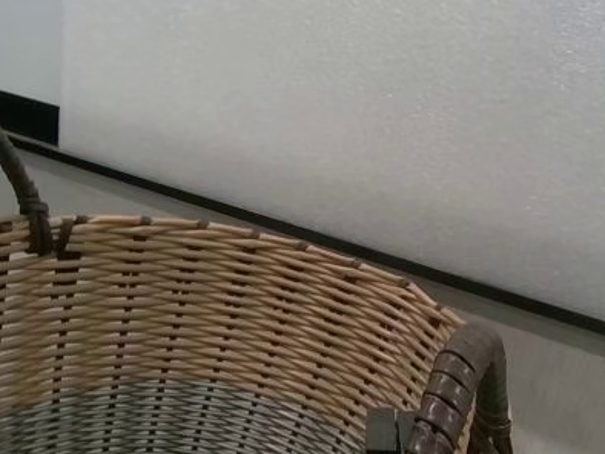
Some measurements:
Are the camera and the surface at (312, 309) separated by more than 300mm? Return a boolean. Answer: True
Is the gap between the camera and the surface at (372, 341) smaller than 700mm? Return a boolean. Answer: True
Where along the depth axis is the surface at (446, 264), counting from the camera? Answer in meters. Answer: I'd say 0.510m.
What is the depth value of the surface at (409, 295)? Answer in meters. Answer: 0.350m from the camera.
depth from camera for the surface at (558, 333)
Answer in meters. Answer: Roughly 0.492m from the viewpoint.
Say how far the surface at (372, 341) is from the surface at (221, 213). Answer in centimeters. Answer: 29.4cm
